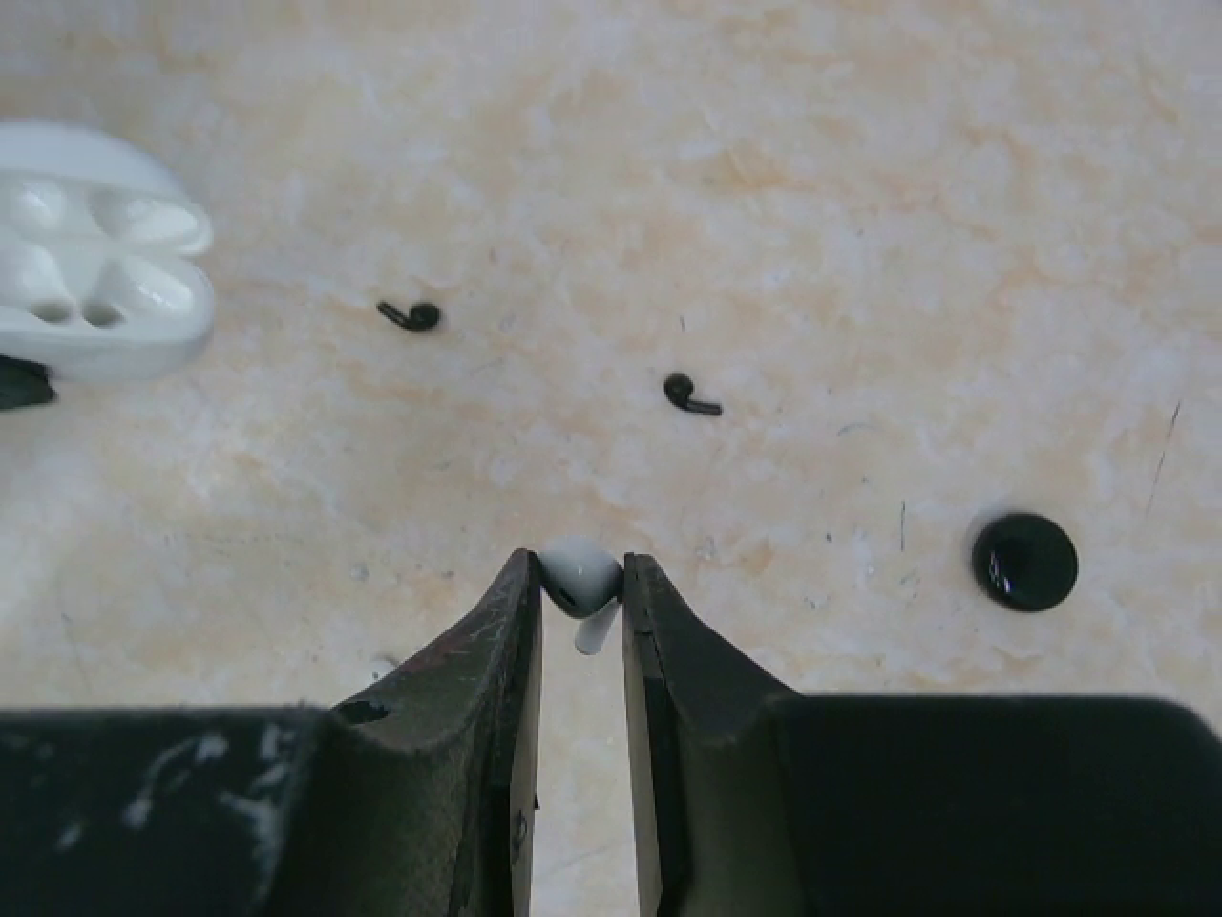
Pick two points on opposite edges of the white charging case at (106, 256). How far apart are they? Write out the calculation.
True span ≈ 4.8 cm
Endpoints: (106, 136), (106, 379)
Apparent span = 379 − 136 = 243 px
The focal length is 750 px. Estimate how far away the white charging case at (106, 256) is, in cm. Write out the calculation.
Distance from the camera = focal length × true span ÷ apparent span = 750 × 4.8 ÷ 243 = 14.8 cm
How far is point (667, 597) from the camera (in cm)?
11.7
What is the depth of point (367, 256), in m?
0.391
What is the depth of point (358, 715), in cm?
7.1
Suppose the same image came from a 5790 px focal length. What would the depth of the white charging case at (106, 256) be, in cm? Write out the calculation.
Distance from the camera = focal length × true span ÷ apparent span = 5790 × 4.8 ÷ 243 = 114.4 cm
